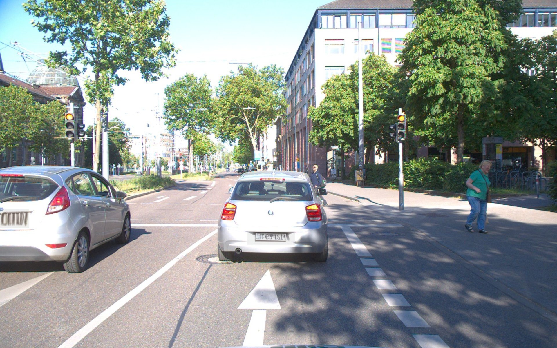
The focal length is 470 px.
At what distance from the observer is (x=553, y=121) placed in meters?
31.4

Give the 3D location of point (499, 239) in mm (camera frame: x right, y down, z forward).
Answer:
(4435, 1327, 9594)

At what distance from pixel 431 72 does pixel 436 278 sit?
17.2m

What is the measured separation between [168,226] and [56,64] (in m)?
13.0

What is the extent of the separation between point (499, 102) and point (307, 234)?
18102 mm

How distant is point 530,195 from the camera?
19.7m

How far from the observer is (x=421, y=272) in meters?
6.93

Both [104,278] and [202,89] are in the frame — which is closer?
[104,278]

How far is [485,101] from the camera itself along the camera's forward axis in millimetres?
21306

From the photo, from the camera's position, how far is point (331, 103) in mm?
37049

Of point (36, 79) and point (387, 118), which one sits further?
point (387, 118)

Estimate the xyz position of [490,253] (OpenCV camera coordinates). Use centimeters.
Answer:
(359, 136, 812)

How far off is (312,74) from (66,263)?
59462 mm

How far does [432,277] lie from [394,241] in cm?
309

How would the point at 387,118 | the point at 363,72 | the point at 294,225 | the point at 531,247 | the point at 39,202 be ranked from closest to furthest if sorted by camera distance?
the point at 39,202 < the point at 294,225 < the point at 531,247 < the point at 387,118 < the point at 363,72

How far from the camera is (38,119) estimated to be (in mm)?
66461

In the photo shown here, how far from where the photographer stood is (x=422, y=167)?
2536 centimetres

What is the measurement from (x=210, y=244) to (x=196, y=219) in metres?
4.56

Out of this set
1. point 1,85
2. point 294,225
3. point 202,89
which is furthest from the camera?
point 1,85

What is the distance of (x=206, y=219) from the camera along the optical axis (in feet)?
44.6

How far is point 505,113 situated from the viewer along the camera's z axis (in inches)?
896

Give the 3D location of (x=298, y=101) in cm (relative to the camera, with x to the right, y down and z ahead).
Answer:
(267, -1117, 7924)

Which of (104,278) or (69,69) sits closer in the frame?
(104,278)
